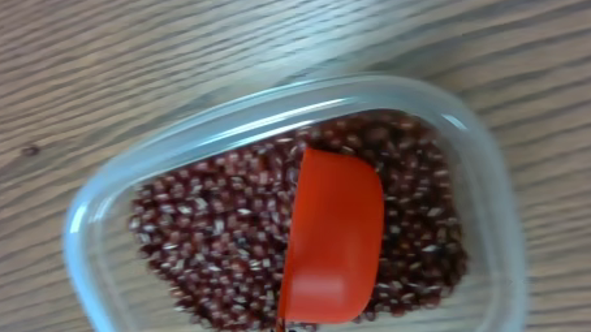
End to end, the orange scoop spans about 2.3 in.
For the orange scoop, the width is 1.2 in.
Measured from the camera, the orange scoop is 5.3 in away.
